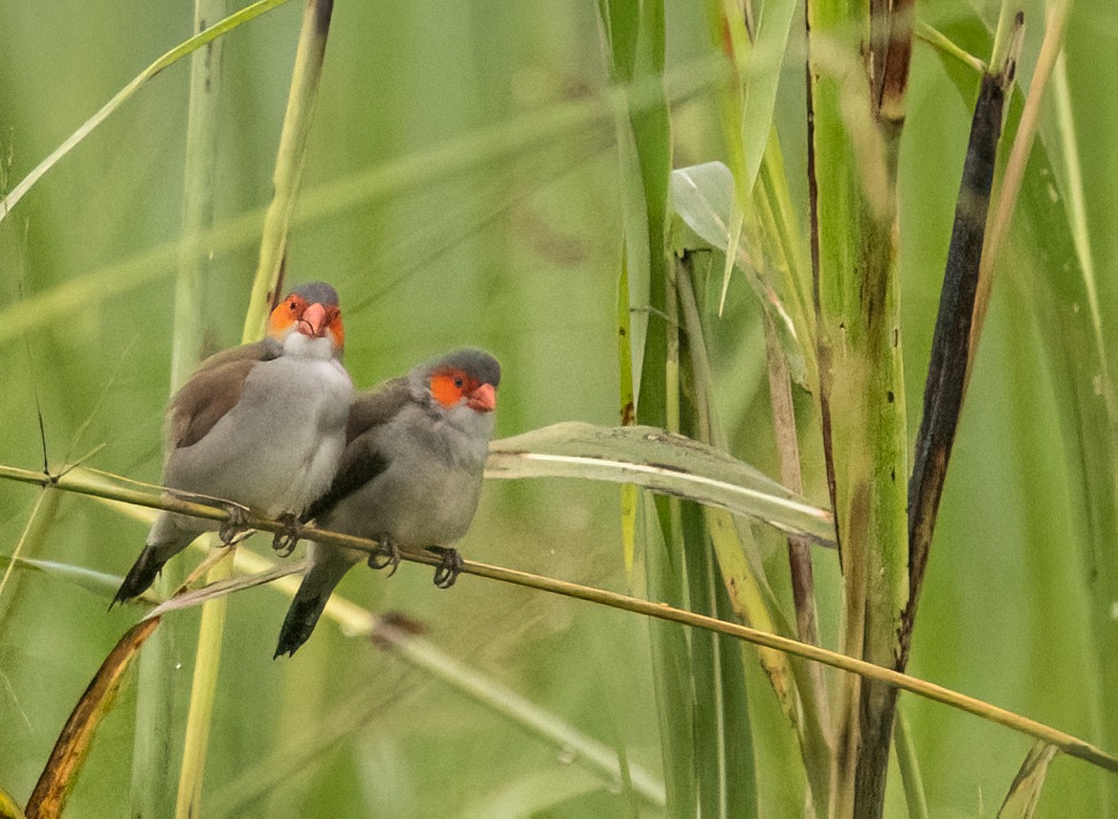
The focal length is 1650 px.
The spot at 156,188 further away than the dark brown stalk located at 952,338?
=> Yes
What is the distance between the dark brown stalk located at 952,338 and the broad green leaf located at 658,472, measured point to point?
=> Roughly 7.7 centimetres.
Less than 20 centimetres between the lens and the broad green leaf located at 658,472?
=> No
How far apart, point to point, are the spot at 23,91 and the gray bird located at 257,427?
=> 12.6 centimetres
What depth does the camera see the spot at 23,91 at?
=> Depth: 45.4 centimetres.
I need to know: is the gray bird located at 257,427 over 20 centimetres from the camera?
=> Yes
Estimate, in the real 3D scene, the distance from the spot at 156,188 to the spot at 559,271.
=> 11.2 centimetres
Camera distance of the spot at 559,271?
=> Depth: 45.4 centimetres.
